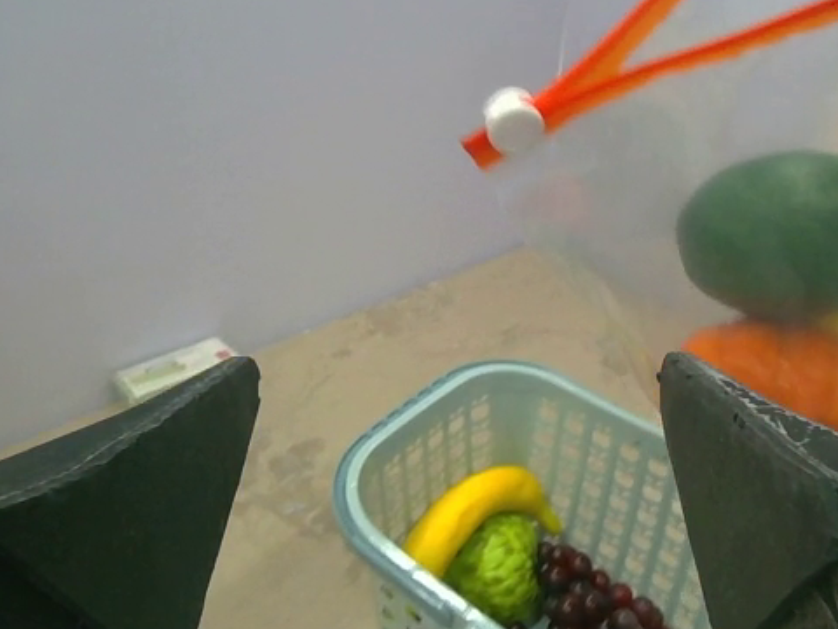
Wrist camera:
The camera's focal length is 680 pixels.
Q: Say whether the yellow banana at (498, 490) is less than 20 centimetres from the pincer tips. (yes/no)
A: No
